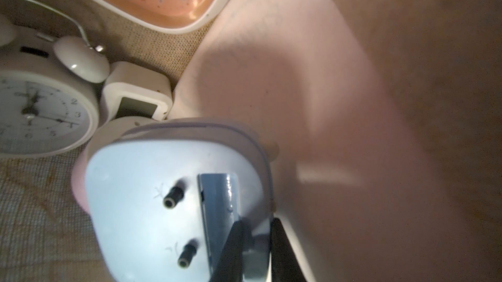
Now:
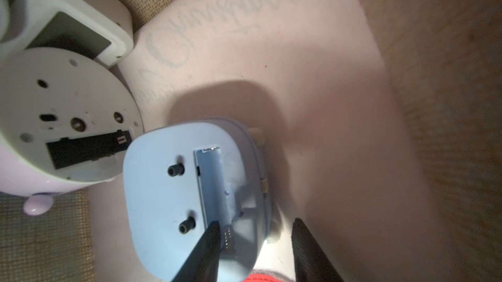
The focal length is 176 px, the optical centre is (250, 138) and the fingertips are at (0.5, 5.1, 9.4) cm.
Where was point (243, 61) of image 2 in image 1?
[249, 92]
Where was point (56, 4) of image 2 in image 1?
[120, 93]
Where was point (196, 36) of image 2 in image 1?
[210, 81]
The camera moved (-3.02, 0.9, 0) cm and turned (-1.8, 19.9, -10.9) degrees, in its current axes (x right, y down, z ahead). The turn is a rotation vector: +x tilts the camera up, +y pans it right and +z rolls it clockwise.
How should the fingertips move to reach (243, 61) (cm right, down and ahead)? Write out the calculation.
Same point in image 1: (249, 92)
Lens distortion: small
Without the rotation = (249, 92) rotated by (1.8, -19.9, 10.9) degrees = (195, 78)
Parallax in x = 195 - 243 = -48 px
Pixels from centre = 195 - 250 = -55 px
Depth = (focal length * move right - pixels from centre * move ahead) / parallax = (176 * (-3.02) - (-55) * 0) / (-48) = (-531.52 - 0) / (-48) = -531.52 / (-48) = 11.1 cm
Right of the camera ≈ -0.5 cm
Down from the camera ≈ -4.5 cm
Offset = (right, down, depth) - fingertips = (-0.5, -4.5, 11.1) - (0.5, 5.1, 9.4) = (-1.0, -9.6, 1.7) cm
Between the fingers? no
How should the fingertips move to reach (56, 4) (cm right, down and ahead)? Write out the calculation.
Same point in image 1: (120, 93)
Lens distortion: small
Without the rotation = (120, 93) rotated by (1.8, -19.9, 10.9) degrees = (3, 24)
Parallax in x = 3 - 56 = -53 px
Pixels from centre = 3 - 250 = -247 px
Depth = (focal length * move right - pixels from centre * move ahead) / parallax = (176 * (-3.02) - (-247) * 0) / (-53) = (-531.52 - 0) / (-53) = -531.52 / (-53) = 10.0 cm
Right of the camera ≈ -11.0 cm
Down from the camera ≈ -7.1 cm
Offset = (right, down, depth) - fingertips = (-11.0, -7.1, 10.0) - (0.5, 5.1, 9.4) = (-11.5, -12.2, 0.6) cm
Between the fingers? no
